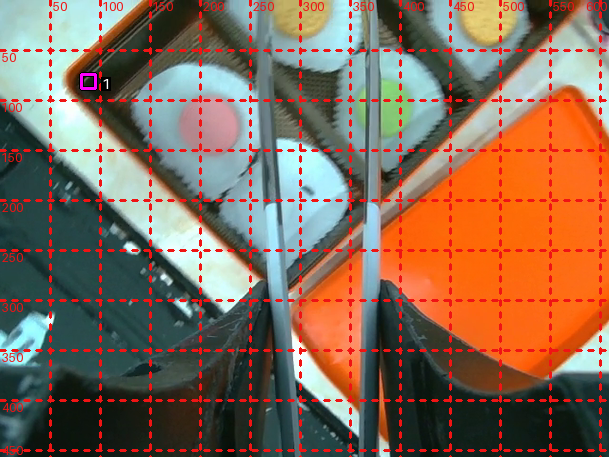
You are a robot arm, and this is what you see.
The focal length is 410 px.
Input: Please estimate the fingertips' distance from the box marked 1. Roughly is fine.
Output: Roughly 227 mm.
